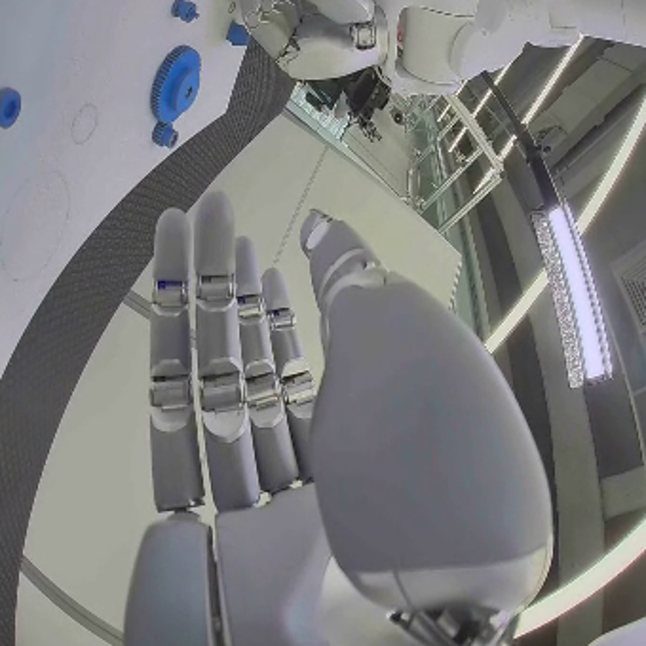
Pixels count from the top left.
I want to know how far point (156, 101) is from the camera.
Roughly 0.17 metres
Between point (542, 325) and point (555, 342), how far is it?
Roughly 0.22 metres
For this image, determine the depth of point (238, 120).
Roughly 0.42 metres
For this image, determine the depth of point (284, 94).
Roughly 0.59 metres
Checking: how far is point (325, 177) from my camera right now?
Roughly 1.23 metres
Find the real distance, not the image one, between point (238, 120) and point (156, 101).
Roughly 0.29 metres
